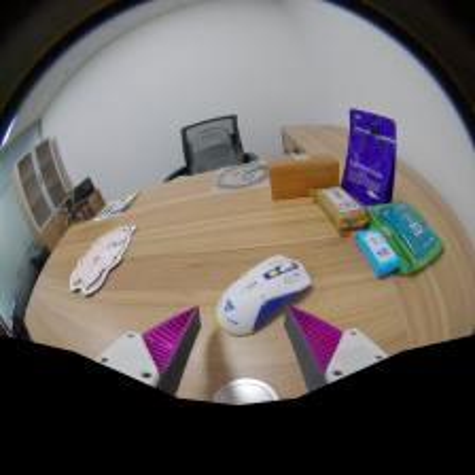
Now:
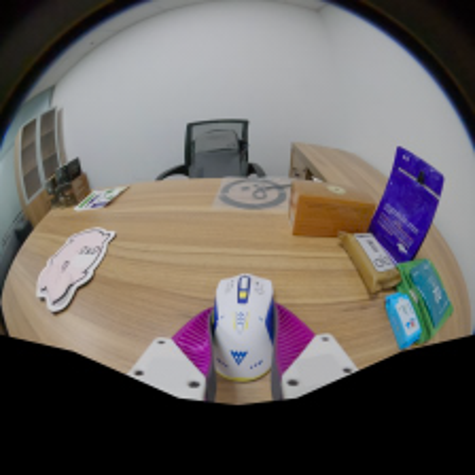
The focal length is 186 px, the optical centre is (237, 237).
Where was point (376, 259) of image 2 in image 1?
[340, 204]
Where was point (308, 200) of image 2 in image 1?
[276, 170]
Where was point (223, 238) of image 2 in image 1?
[219, 212]
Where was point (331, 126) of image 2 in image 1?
[316, 104]
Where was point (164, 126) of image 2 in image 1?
[160, 134]
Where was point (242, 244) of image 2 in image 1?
[233, 213]
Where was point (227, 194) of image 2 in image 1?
[221, 180]
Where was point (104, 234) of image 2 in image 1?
[126, 230]
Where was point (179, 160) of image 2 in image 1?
[179, 163]
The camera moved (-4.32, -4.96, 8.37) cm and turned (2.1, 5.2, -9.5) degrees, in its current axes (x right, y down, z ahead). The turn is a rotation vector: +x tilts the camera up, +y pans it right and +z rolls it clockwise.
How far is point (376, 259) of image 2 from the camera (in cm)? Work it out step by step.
Match in image 1: (340, 204)
Lens distortion: too large to triangulate
Depth: about 20.5 cm
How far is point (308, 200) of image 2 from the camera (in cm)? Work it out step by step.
Match in image 1: (276, 170)
Lens distortion: small
Without the rotation = (276, 170) rotated by (-2.1, -5.2, 9.5) degrees = (268, 184)
Shift in x = 268 - 308 = -40 px
Pixels from centre = 268 - 237 = 31 px
Depth = (focal length * move right - pixels from centre * move ahead) / shift = (186 * (-4.32) - 31 * 8.37) / (-40) = (-803.52 - 259.47) / (-40) = -1062.99 / (-40) = 26.6 cm
